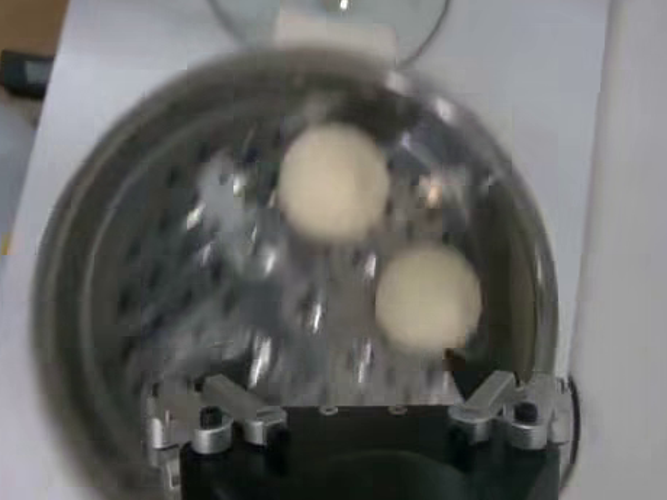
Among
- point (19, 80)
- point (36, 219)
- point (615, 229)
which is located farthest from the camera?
point (19, 80)

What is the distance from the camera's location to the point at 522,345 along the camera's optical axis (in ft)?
1.036

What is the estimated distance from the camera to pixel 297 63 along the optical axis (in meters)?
0.279

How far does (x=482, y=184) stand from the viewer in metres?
0.313

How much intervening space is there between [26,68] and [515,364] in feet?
4.111

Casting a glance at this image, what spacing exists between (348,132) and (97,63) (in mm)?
296

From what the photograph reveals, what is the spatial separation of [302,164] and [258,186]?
42 mm

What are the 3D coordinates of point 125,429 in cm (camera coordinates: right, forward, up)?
(-13.0, 29.4, -11.2)

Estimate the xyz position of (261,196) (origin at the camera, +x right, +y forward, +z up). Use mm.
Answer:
(-50, 334, 37)

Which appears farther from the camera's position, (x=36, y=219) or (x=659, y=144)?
(x=659, y=144)

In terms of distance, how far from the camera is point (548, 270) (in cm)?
28.9

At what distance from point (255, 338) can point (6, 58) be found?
1.162m

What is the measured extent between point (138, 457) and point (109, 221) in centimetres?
14.9

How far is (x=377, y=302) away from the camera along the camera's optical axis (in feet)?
1.066

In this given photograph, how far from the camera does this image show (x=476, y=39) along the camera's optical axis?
54.3 centimetres

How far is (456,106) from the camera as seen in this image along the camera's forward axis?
29.0 centimetres

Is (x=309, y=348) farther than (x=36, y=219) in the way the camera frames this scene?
No

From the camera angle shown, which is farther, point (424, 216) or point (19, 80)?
point (19, 80)

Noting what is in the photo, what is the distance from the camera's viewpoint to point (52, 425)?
0.228 m

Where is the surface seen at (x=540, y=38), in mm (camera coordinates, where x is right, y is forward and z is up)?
(243, 561, 249)

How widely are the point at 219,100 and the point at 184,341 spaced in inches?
6.27

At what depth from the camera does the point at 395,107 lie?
0.315 meters

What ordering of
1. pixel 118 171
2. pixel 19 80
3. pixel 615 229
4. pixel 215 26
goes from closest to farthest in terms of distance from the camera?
pixel 118 171, pixel 215 26, pixel 615 229, pixel 19 80
